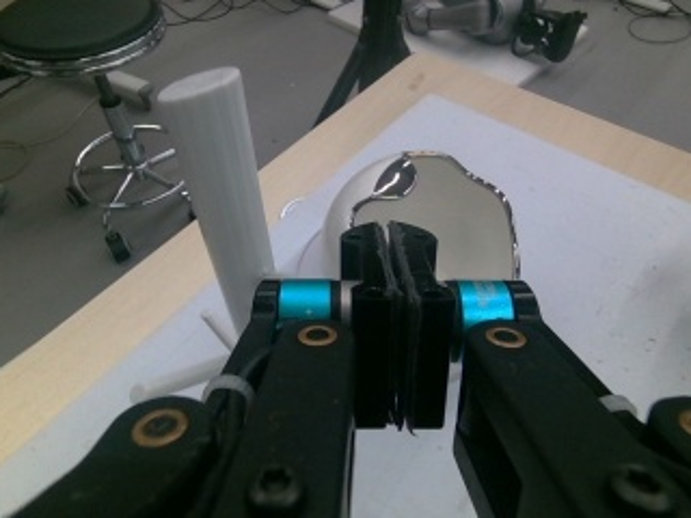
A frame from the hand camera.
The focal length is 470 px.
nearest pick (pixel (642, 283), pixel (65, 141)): pixel (642, 283)
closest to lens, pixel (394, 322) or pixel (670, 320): pixel (394, 322)
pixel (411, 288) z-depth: 3 inches
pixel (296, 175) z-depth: 19 inches
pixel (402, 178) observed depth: 11 inches
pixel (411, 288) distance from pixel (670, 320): 15 inches
